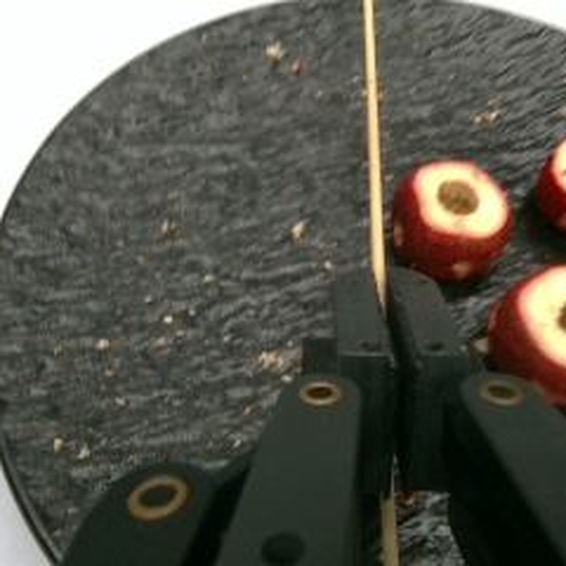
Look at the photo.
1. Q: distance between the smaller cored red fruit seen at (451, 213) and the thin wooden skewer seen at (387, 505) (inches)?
Just about 3in.
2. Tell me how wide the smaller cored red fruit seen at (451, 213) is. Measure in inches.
About 1in, judging by the image.
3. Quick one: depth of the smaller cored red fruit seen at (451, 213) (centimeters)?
13cm.
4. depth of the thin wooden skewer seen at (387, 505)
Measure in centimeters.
I'd estimate 9cm.
